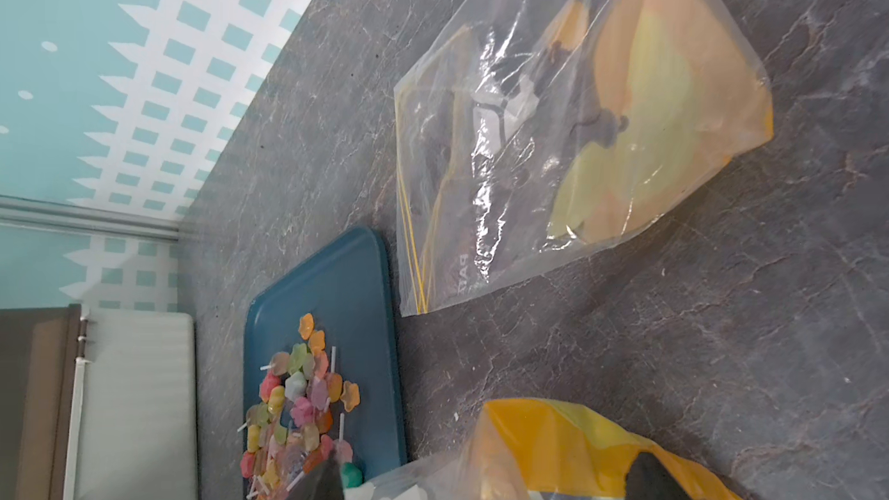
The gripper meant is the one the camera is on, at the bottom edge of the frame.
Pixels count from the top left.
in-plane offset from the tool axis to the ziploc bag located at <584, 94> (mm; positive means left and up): (-56, 53)
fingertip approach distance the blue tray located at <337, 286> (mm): 267
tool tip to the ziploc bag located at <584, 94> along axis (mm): 185
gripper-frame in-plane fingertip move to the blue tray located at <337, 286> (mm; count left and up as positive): (129, -111)
